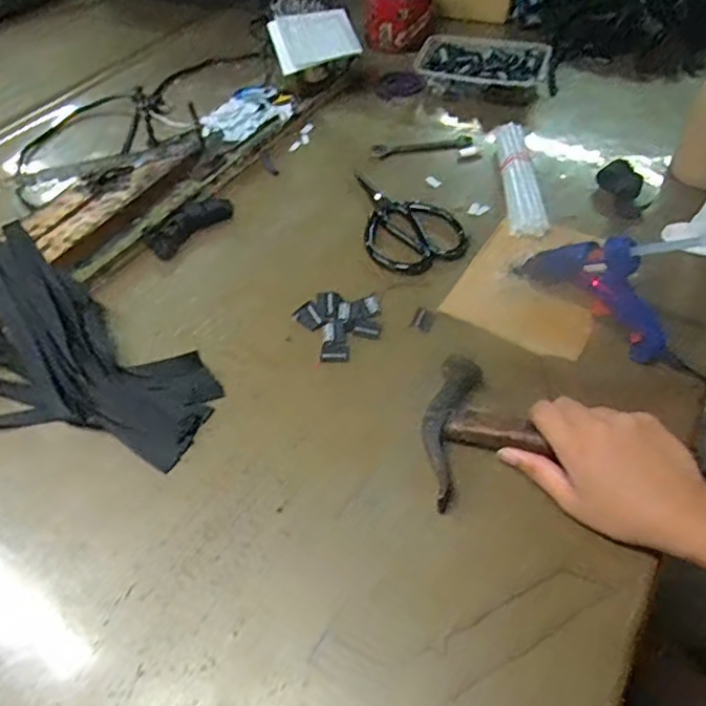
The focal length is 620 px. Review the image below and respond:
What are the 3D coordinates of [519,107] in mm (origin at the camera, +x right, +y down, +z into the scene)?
(221, -326, 805)

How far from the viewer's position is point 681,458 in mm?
400

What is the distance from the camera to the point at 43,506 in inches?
18.39

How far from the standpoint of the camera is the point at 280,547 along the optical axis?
433 millimetres

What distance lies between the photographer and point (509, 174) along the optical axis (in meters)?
0.664

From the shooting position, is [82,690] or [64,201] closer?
[82,690]

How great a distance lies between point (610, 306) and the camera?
0.515 meters

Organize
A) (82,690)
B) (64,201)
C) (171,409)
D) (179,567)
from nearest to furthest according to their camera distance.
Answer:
(82,690) → (179,567) → (171,409) → (64,201)

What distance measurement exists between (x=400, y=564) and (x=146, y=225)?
1.413 feet

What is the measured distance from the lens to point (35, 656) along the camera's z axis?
39.3 cm

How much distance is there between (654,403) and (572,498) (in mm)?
152

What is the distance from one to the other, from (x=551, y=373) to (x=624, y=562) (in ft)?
0.538

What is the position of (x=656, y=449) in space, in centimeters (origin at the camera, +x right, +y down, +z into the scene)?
(19.5, 6.2, 39.8)

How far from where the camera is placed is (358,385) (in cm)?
52.4

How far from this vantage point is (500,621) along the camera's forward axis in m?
0.402

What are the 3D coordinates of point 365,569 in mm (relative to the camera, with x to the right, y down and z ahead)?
(9, 146, 424)

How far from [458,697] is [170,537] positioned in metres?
0.217

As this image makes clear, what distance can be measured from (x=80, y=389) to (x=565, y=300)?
1.382 ft

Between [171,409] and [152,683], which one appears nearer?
[152,683]

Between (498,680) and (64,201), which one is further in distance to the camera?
(64,201)

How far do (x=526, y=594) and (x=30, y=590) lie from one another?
1.083 feet

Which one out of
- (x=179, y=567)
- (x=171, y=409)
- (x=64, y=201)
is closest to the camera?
(x=179, y=567)

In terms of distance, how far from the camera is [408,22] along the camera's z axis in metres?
0.897
